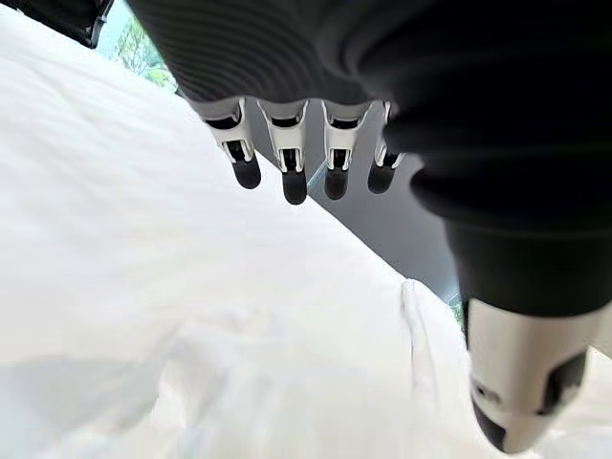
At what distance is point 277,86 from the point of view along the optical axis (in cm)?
8.7

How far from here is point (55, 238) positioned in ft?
0.805

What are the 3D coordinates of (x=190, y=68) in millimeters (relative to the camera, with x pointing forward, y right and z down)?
(85, -34, -50)

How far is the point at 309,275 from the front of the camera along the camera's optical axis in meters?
0.445

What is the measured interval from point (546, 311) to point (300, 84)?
0.081m

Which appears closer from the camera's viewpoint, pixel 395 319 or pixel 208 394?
pixel 208 394

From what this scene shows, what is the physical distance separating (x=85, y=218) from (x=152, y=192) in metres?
0.099

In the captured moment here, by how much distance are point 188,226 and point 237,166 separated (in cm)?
21.3

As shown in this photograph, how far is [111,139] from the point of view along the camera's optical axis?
16.08 inches

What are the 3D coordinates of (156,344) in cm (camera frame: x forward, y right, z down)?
(22.7, -11.8, 7.4)

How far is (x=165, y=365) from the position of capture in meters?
0.219

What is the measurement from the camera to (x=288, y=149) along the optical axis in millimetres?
160

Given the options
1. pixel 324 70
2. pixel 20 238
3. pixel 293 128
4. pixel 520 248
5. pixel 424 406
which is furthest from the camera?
pixel 424 406

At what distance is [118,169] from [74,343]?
0.245 metres

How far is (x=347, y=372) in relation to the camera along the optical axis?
33.1cm

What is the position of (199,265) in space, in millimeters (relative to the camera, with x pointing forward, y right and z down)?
(321, -121, 20)

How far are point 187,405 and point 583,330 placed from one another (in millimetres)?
222

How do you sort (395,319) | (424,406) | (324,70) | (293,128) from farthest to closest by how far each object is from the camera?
(395,319) > (424,406) > (293,128) > (324,70)

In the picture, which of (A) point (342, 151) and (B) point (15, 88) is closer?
(A) point (342, 151)

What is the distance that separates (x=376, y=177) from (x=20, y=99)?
45.2cm

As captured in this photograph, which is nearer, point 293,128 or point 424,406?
point 293,128

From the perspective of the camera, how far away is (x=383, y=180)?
182mm

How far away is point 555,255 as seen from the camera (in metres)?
0.055
